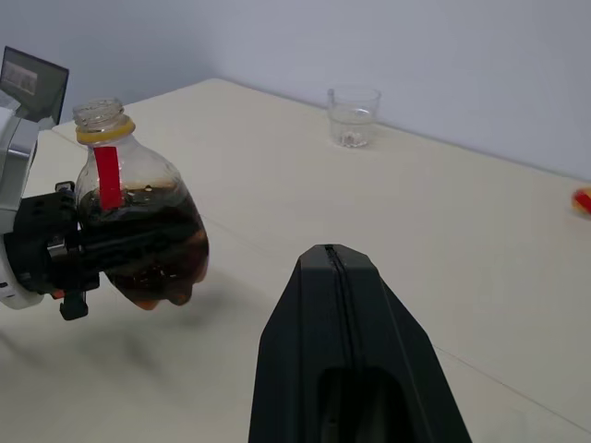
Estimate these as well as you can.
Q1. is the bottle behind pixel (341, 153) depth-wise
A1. No.

